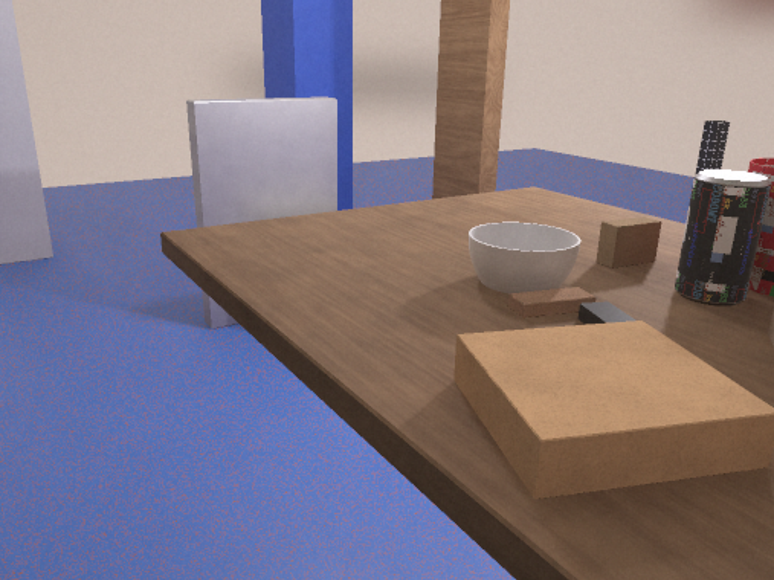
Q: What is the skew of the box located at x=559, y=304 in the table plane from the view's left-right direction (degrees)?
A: 18 deg
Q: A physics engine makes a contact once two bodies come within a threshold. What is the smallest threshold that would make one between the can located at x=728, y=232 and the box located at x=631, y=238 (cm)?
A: 7 centimeters
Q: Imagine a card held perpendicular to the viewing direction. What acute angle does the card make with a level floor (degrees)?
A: 70 deg
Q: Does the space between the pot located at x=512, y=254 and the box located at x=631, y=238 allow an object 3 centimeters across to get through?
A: Yes
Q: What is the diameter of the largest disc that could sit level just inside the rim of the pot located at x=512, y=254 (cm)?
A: 11 centimeters
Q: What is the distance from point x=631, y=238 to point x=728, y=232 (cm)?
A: 14 centimeters
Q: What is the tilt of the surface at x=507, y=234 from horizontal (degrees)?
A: 83 deg
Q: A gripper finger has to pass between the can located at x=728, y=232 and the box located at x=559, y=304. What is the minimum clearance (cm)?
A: 10 centimeters
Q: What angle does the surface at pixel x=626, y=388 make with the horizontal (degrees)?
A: 0 deg
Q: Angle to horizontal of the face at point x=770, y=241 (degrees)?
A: 82 deg
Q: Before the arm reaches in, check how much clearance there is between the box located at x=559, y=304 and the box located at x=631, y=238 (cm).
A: 12 centimeters
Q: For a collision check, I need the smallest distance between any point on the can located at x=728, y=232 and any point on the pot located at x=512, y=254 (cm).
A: 10 centimeters
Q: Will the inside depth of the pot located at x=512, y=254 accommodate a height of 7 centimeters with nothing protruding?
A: No
